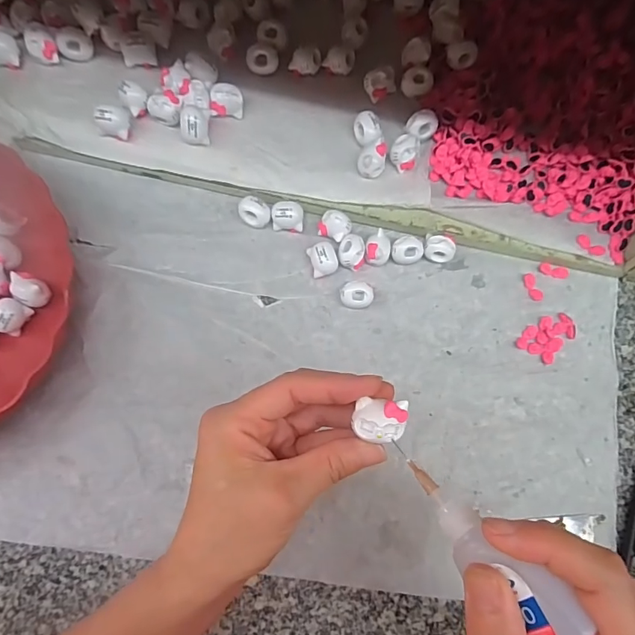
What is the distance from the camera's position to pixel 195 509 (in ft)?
0.630

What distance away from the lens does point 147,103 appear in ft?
1.249

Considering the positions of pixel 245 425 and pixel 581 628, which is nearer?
pixel 581 628

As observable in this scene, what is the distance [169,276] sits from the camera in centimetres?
36.5

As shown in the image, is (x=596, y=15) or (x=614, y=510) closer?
(x=614, y=510)

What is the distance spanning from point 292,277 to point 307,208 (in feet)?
0.193

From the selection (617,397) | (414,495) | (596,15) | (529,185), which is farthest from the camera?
(596,15)

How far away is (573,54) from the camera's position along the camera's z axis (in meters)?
0.409

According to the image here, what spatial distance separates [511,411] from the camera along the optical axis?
33.8 cm

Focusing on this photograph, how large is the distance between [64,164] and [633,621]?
1.526 feet

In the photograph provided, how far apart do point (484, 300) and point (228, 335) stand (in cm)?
21.2

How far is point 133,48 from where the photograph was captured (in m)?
0.400

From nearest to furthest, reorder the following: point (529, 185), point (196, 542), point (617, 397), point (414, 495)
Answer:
point (196, 542)
point (414, 495)
point (617, 397)
point (529, 185)

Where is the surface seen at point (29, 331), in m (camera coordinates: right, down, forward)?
(-0.220, 0.015, 0.349)

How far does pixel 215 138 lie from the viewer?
38.8 cm

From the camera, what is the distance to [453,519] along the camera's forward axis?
169mm

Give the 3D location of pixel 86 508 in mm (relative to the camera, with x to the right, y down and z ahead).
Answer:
(-167, 140, 307)

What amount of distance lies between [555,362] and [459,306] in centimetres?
9.1

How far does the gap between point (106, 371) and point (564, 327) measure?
1.208 feet

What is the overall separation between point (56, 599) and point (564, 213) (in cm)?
48.4

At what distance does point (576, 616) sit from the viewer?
13.6 centimetres

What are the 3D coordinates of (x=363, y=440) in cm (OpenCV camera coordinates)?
(2.2, 6.0, 20.4)

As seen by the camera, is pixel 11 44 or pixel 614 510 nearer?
pixel 614 510
